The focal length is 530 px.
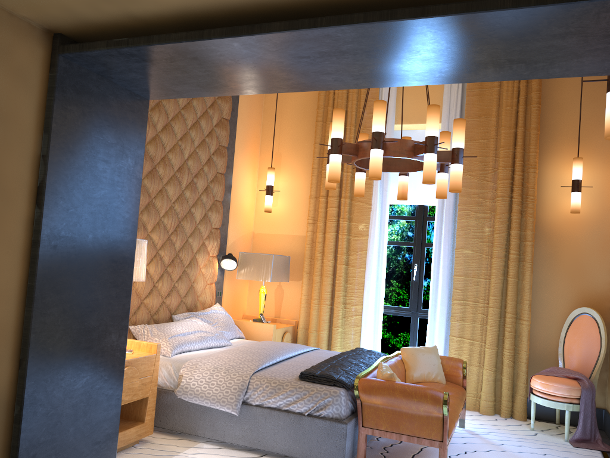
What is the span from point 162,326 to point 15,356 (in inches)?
95.7

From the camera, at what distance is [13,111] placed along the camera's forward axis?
2.02m

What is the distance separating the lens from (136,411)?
146 inches

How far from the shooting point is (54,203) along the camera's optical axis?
2.17 m

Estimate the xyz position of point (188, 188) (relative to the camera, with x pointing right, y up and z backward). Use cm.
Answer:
(-112, 50, -506)

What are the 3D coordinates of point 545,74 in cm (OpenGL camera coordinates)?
(90, 62, -196)

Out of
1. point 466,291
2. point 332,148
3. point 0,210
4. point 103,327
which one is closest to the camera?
point 0,210

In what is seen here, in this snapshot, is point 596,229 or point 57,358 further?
point 596,229

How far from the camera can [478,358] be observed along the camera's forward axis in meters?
5.34

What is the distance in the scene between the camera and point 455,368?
4686 mm

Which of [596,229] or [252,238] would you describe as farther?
[252,238]

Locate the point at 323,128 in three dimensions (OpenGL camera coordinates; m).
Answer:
(0.21, 1.29, -6.12)

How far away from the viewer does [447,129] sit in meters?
5.66

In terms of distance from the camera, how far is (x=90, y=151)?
2.34m

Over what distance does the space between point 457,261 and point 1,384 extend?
4424mm

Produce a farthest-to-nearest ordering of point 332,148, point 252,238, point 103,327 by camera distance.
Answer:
point 252,238 > point 332,148 > point 103,327

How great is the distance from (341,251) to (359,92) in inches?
71.4

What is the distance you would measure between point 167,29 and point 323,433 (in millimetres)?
2605

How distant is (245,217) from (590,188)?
371cm

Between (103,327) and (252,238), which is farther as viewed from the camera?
(252,238)

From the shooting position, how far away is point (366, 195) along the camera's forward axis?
587 cm

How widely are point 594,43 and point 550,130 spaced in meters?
4.04

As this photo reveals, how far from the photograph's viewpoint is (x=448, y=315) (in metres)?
5.54
